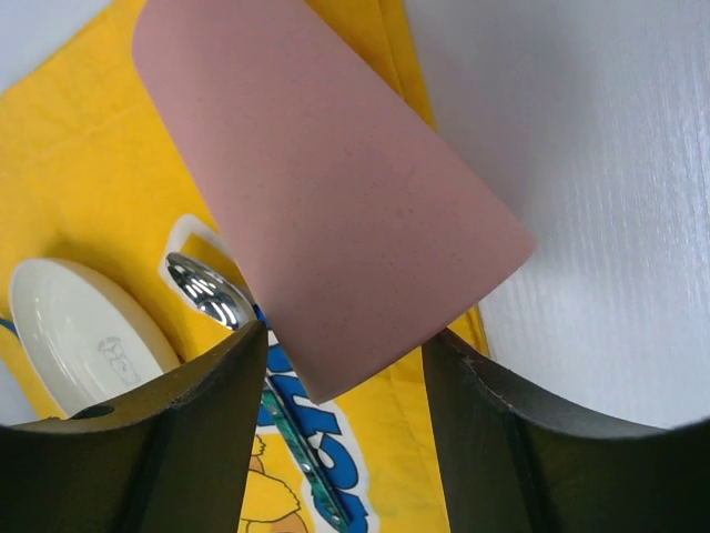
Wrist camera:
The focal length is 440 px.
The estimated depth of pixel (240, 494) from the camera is 11.3 centimeters.
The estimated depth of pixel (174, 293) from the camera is 27.7 centimeters.
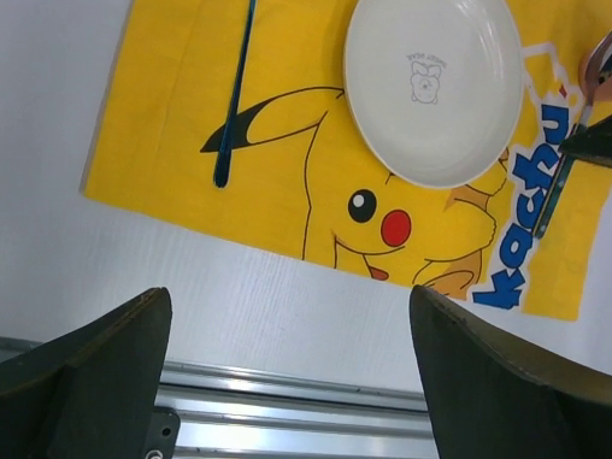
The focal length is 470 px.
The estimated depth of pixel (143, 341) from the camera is 12.0 centimeters.
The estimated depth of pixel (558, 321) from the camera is 55.6 centimeters.
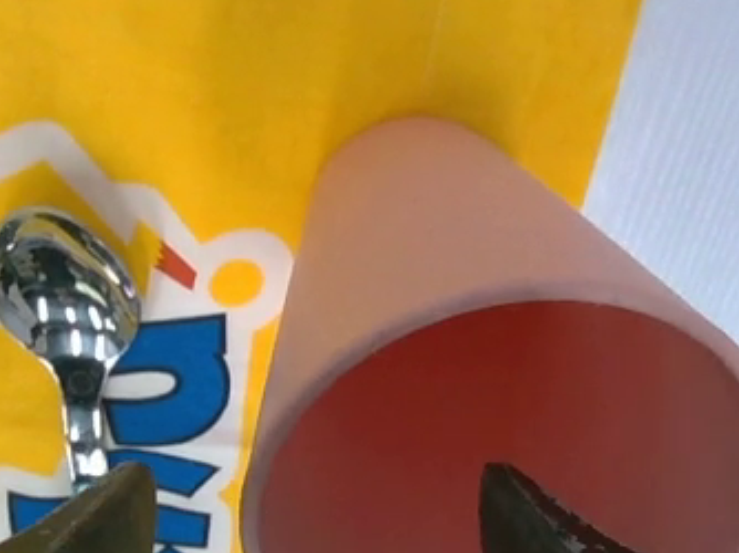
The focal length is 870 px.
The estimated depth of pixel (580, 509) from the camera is 18.1 centimeters.
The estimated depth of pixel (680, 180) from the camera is 25.5 centimeters.
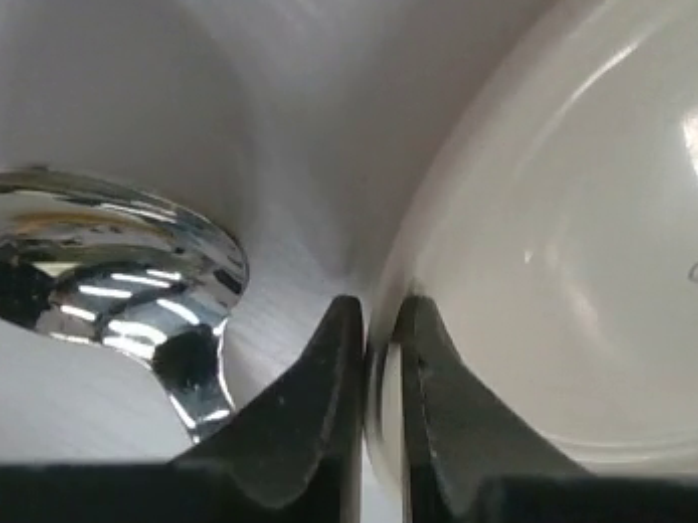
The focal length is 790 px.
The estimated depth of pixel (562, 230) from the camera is 14.4 centimeters.
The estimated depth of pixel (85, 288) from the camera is 12.8 centimeters.
